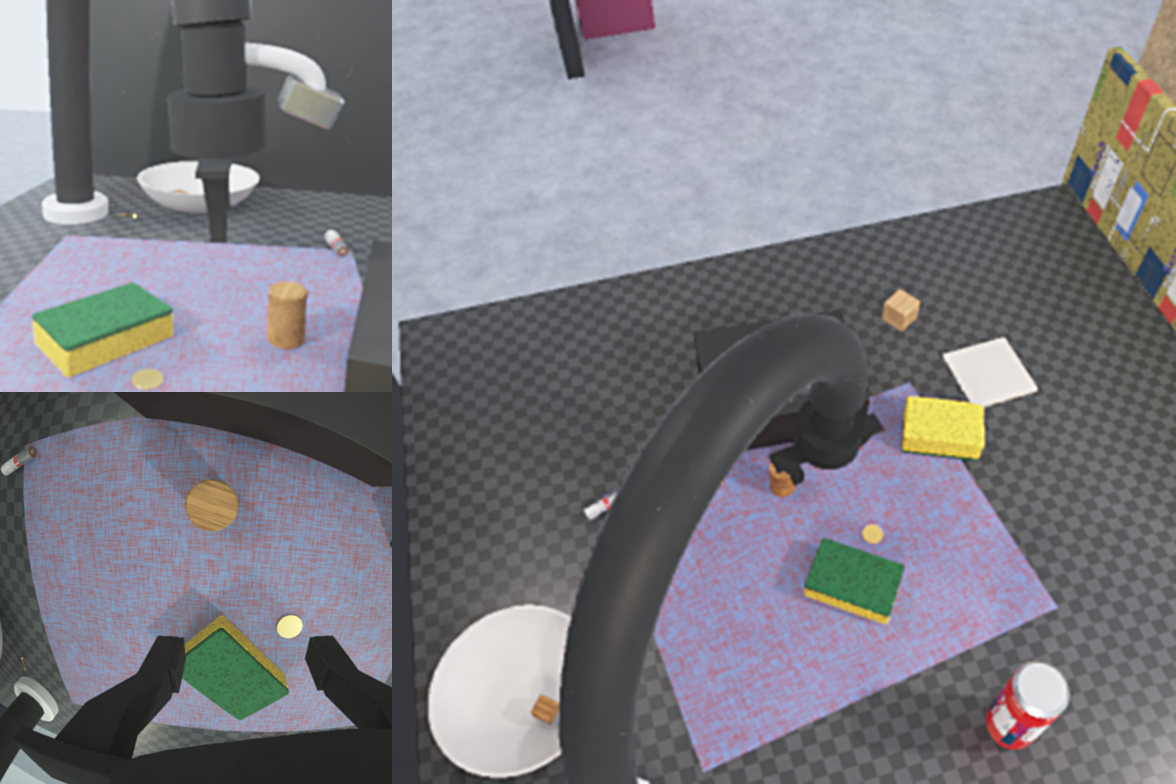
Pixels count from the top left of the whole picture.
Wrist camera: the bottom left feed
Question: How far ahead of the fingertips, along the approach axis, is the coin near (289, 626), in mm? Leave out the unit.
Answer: 107

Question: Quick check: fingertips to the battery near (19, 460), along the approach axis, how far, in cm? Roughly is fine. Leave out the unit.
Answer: 11

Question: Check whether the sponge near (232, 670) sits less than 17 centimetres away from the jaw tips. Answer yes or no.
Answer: Yes.

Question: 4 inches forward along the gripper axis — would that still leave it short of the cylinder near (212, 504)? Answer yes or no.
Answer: No.

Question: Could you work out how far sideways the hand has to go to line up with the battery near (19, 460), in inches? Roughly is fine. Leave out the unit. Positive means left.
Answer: 9

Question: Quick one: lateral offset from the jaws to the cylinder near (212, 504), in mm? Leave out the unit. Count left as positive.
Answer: 18

